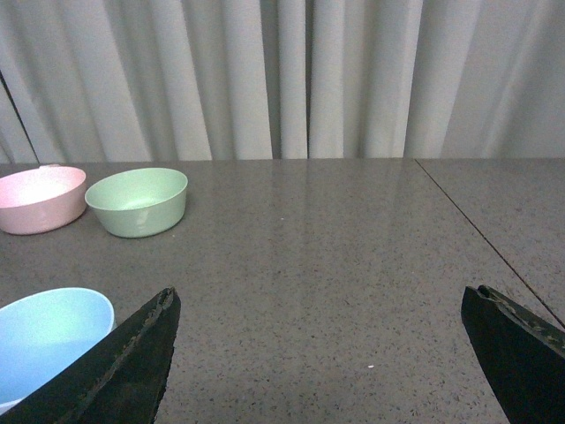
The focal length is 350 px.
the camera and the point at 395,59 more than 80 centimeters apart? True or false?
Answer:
false
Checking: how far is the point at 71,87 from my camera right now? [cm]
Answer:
approximately 57.4 centimeters
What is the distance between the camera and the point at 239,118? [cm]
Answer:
approximately 59.7 centimeters
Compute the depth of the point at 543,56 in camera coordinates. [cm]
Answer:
approximately 57.1 centimeters
